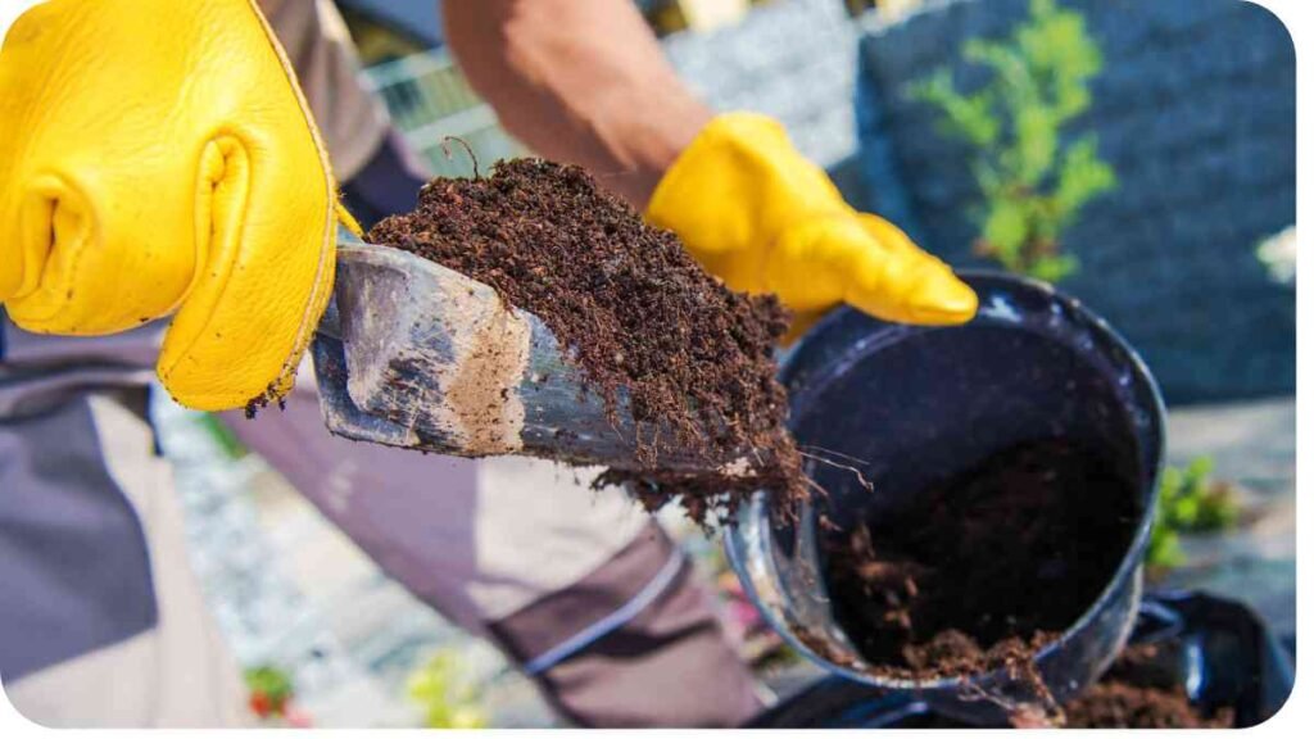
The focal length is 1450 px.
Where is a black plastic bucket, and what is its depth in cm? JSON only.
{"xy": [1165, 620], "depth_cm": 80.7}
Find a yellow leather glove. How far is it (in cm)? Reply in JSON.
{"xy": [797, 231], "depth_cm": 74.2}
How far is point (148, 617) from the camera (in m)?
0.905
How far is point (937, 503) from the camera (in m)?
0.794
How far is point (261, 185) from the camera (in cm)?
56.1
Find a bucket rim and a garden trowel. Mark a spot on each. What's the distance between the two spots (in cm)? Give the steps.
Bucket rim: pixel (1127, 562), depth ≈ 66.3 cm
Garden trowel: pixel (458, 371), depth ≈ 58.4 cm
Offset in the image plane ≈ 30.7 cm
Depth offset = 66.3 - 58.4 = 7.9 cm
Straight-line distance = sqrt(offset in the image plane^2 + depth offset^2) = sqrt(30.7^2 + 7.9^2) = 31.7 cm
